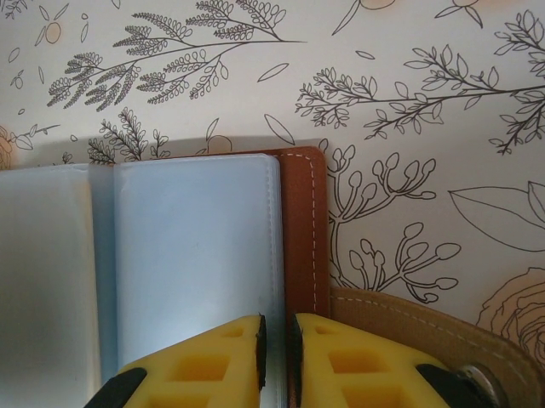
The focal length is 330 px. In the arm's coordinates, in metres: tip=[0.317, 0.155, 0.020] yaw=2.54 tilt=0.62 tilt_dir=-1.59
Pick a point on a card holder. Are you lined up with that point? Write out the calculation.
Card holder: pixel (196, 255)
Spot straight below the gripper: (280, 329)
Error right in the picture ≈ -0.025 m
Error up in the picture ≈ 0.020 m
Picture right, in the arm's axes = (cos(yaw), sin(yaw)) = (cos(2.54), sin(2.54)) = (-0.824, 0.566)
Picture up, in the arm's axes = (-sin(yaw), cos(yaw)) = (-0.566, -0.824)
Move = error right × picture right + error up × picture up = -0.025 × (-0.824, 0.566) + 0.020 × (-0.566, -0.824) = (0.009, -0.031) m
Target = tip + move = (0.317, 0.155) + (0.009, -0.031) = (0.326, 0.124) m
Distance to move = √(0.009² + (-0.031)²) = 0.032 m
Lined up (within 0.02 m)? 0.032 ≥ 0.02, so no
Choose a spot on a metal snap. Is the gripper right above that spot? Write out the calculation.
Metal snap: pixel (482, 382)
Spot straight below the gripper: (280, 329)
Error right in the picture ≈ 0.051 m
Error up in the picture ≈ -0.009 m
Picture right, in the arm's axes = (cos(yaw), sin(yaw)) = (cos(2.54), sin(2.54)) = (-0.824, 0.566)
Picture up, in the arm's axes = (-sin(yaw), cos(yaw)) = (-0.566, -0.824)
Move = error right × picture right + error up × picture up = 0.051 × (-0.824, 0.566) + (-0.009) × (-0.566, -0.824) = (-0.037, 0.036) m
Target = tip + move = (0.317, 0.155) + (-0.037, 0.036) = (0.280, 0.191) m
Distance to move = √((-0.037)² + 0.036²) = 0.052 m
Lined up (within 0.02 m)? 0.052 ≥ 0.02, so no
